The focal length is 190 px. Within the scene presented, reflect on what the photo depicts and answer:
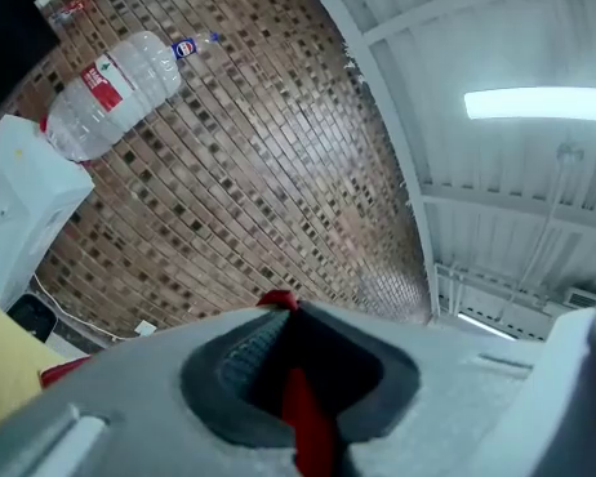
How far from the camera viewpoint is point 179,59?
0.575 metres

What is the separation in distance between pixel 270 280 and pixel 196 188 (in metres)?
0.689

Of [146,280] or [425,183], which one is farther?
[425,183]

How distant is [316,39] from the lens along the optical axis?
2.794 feet

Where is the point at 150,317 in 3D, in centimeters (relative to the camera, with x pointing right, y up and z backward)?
(-77.2, -44.5, -87.4)

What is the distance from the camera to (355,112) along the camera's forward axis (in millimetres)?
1181

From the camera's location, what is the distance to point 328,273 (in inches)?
58.45

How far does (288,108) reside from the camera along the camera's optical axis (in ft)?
3.048

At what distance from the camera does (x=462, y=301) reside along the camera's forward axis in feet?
11.454

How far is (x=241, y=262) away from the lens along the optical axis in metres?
1.068

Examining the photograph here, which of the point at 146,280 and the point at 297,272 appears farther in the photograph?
the point at 297,272

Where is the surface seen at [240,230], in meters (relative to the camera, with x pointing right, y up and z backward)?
(-0.303, 0.041, -1.008)

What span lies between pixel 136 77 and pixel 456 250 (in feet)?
12.305

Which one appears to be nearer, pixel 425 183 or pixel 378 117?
pixel 378 117

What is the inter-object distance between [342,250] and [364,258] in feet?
1.057

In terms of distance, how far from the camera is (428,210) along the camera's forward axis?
2.387m

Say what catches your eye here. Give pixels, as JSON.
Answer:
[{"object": "red cloth", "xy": [307, 427]}]

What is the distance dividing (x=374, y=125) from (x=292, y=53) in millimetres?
834
